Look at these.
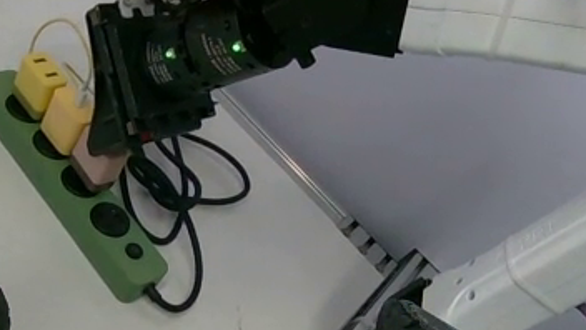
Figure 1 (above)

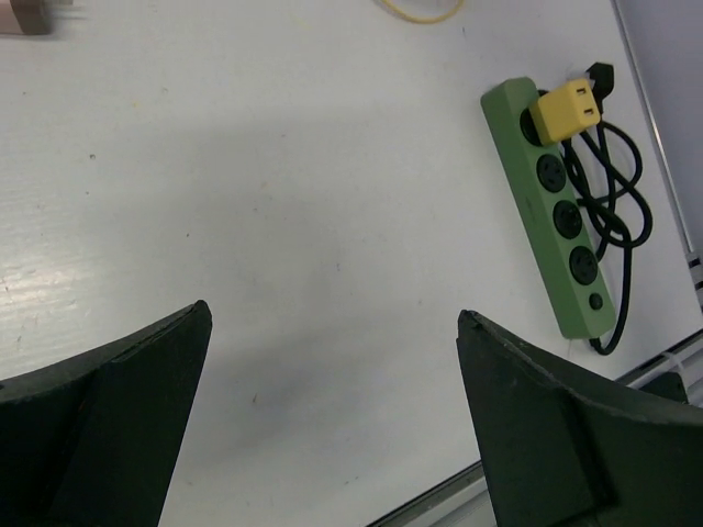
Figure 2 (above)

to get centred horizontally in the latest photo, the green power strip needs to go left.
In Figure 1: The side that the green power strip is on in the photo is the left.
